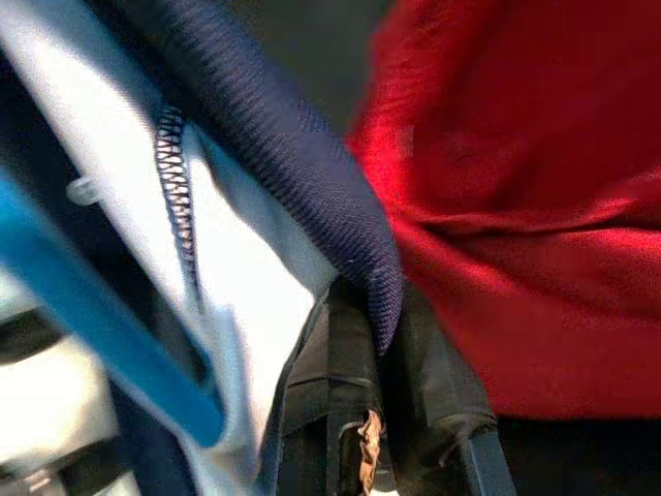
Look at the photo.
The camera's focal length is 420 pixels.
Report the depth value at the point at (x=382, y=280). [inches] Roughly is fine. Roughly 3 inches from the viewpoint.
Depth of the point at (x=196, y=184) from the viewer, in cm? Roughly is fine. Looks like 9 centimeters.
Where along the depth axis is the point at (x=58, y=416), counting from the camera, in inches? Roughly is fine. Close to 24 inches.
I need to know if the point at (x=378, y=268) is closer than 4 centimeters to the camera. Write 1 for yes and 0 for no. 0
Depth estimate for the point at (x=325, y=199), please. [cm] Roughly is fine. It's about 8 centimeters away.
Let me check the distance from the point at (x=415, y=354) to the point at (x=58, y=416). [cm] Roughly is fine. I'd say 72 centimeters.
